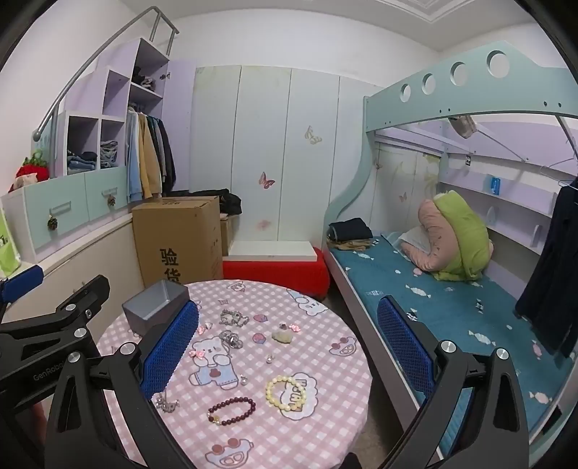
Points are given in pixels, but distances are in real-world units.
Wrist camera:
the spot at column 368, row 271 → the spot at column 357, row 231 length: 0.39 metres
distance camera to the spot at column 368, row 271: 1.34 metres
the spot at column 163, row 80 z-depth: 1.23 metres
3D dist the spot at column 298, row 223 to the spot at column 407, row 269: 0.94 metres
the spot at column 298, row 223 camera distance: 1.85 metres
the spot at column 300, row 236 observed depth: 1.89 metres
